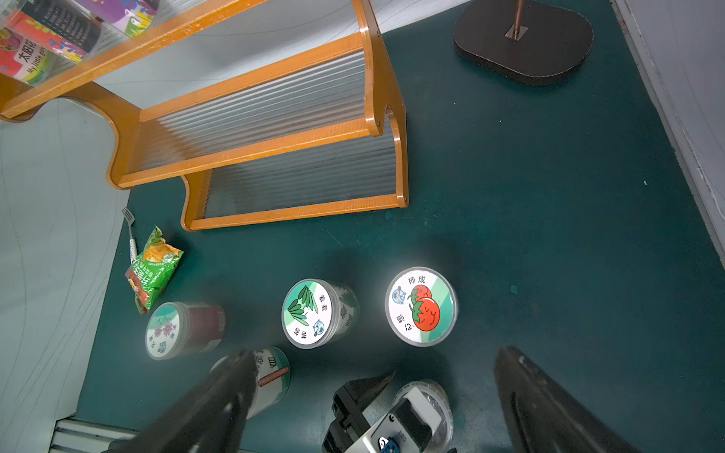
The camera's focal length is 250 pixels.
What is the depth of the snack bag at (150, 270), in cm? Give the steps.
Real size ≈ 8.7 cm
Edge pixels: (135, 261), (167, 281)
Apparent size = √((167 − 135)² + (281 − 261)²) = 38 px
Depth = focal length × real size ÷ apparent size = 250 × 8.7 ÷ 38 = 57.2 cm
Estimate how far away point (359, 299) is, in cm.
41.4
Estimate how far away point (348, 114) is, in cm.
33.0
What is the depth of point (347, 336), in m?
0.404
